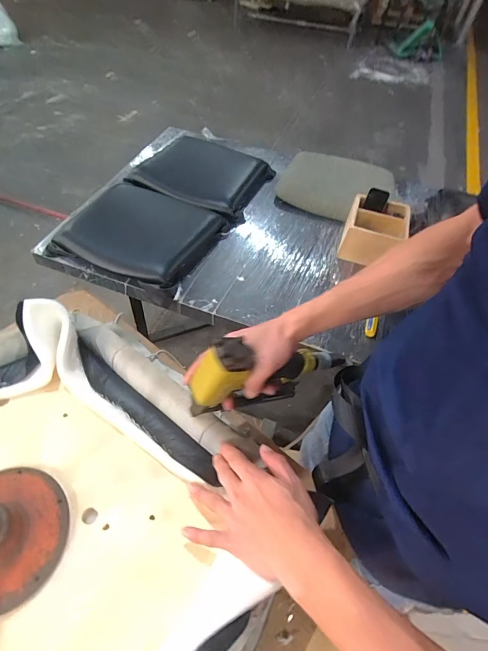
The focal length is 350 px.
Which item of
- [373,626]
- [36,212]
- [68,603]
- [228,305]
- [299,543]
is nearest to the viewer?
[373,626]

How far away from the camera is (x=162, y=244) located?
1383mm

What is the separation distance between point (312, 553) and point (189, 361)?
4.695 ft

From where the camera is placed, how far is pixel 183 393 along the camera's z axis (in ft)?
1.625

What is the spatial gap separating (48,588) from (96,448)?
0.151 m

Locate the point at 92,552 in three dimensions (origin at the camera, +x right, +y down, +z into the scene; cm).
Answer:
(-17.4, 25.8, 39.2)

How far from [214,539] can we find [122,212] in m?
1.222

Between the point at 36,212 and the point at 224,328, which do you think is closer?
the point at 224,328

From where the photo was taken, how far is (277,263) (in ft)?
4.079

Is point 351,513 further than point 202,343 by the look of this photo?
No

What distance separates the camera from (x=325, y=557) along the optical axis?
32.1 cm

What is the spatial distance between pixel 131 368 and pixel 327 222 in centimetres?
111.8

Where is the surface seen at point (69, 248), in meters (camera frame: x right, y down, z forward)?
(-0.594, -0.265, 1.126)

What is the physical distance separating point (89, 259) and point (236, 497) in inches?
37.96

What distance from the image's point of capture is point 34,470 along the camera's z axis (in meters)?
0.431

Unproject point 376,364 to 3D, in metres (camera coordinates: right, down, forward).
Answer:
(0.138, 0.040, 0.379)

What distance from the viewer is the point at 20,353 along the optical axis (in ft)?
1.753

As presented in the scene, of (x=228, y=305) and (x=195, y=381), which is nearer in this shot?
(x=195, y=381)

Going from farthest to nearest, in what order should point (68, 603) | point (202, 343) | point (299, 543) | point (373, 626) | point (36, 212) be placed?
1. point (36, 212)
2. point (202, 343)
3. point (68, 603)
4. point (299, 543)
5. point (373, 626)

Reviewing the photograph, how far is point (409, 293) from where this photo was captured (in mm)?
412

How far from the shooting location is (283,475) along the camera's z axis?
38.9cm

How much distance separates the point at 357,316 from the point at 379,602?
0.903 feet

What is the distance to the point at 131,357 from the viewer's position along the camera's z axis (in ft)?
1.746
